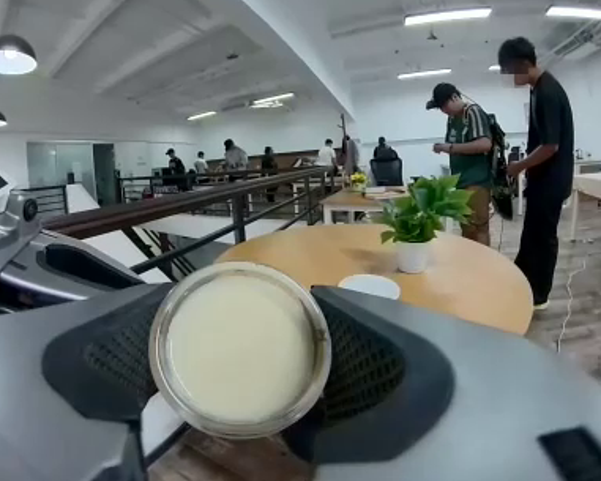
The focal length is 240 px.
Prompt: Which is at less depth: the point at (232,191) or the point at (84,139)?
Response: the point at (232,191)

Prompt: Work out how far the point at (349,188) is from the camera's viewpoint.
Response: approximately 2.50 m

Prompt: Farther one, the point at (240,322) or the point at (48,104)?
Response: the point at (48,104)

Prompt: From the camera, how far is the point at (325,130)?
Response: approximately 5.72 m

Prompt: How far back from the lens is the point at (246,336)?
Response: approximately 0.08 m

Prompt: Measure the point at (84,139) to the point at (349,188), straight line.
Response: approximately 6.35 m

